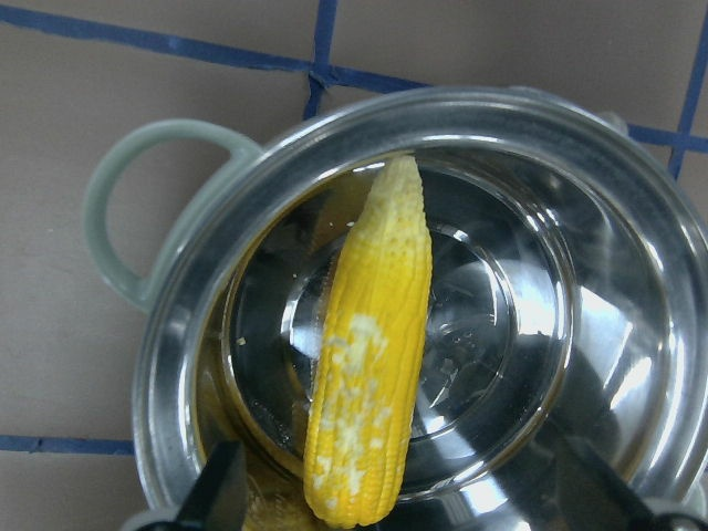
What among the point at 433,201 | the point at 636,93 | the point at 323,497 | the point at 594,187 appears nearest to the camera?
the point at 594,187

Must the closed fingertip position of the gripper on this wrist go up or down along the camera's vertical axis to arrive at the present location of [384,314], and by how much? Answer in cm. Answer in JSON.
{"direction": "up", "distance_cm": 3.6}

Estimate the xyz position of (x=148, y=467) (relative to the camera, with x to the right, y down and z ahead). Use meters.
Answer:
(-0.074, 0.071, 0.182)

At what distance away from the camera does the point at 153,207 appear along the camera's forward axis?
29.2 centimetres

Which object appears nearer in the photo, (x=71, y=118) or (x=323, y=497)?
(x=323, y=497)

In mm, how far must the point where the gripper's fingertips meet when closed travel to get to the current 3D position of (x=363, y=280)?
88

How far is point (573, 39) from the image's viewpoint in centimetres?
31.1

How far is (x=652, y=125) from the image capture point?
1.087 ft

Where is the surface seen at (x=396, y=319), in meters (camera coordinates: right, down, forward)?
(0.018, 0.023, 0.230)

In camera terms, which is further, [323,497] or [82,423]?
[82,423]

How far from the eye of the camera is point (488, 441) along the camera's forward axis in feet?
0.992

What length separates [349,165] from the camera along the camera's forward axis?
0.178 metres

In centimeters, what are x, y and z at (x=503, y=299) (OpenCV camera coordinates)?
(8.4, 1.8, 29.3)

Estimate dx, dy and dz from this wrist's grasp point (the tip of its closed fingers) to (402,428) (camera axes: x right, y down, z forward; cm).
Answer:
(0.9, 2.1, 8.8)

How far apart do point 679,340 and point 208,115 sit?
0.260m

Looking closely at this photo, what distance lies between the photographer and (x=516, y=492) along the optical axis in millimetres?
282

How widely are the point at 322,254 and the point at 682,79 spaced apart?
0.856 feet

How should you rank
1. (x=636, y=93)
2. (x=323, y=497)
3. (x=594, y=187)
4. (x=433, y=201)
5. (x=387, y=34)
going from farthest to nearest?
(x=636, y=93), (x=387, y=34), (x=433, y=201), (x=323, y=497), (x=594, y=187)

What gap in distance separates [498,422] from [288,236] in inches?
6.55

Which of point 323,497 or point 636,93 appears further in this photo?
point 636,93

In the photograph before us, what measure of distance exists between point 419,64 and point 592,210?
0.454 feet

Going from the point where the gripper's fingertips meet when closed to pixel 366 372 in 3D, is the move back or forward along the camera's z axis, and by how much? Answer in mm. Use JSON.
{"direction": "forward", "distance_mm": 75}

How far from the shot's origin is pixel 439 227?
0.279 metres

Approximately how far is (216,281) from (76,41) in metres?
0.181

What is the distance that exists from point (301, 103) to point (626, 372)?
0.222 meters

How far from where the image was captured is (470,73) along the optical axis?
0.306 metres

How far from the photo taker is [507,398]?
304 millimetres
